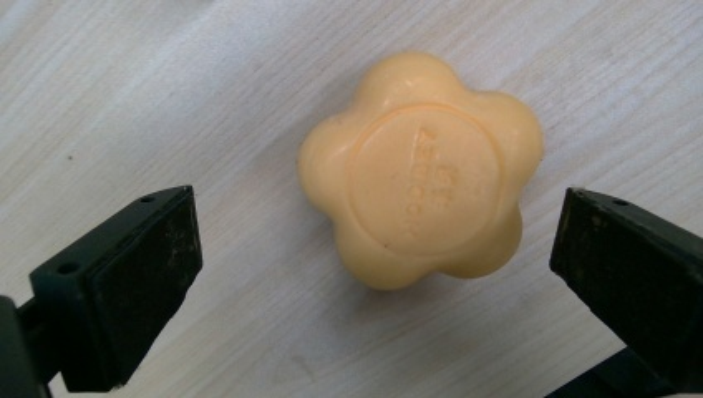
**Question:** What depth would a depth sensor at the camera report for the table near (164,100)?
**Answer:** Approximately 12.5 cm.

**Question:** Pick the nearer of the spot at (290,63) and the soap near (421,169).
**Answer:** The soap near (421,169).

**Question:** What's the range from the camera to the spot at (407,218)?
**Answer:** Approximately 9.0 cm.

**Question:** Let me know the depth of the spot at (90,22).
**Answer:** Approximately 12.1 cm.

**Question:** Estimate the distance between the camera and the spot at (625,121).
**Answer:** Approximately 12.0 cm.

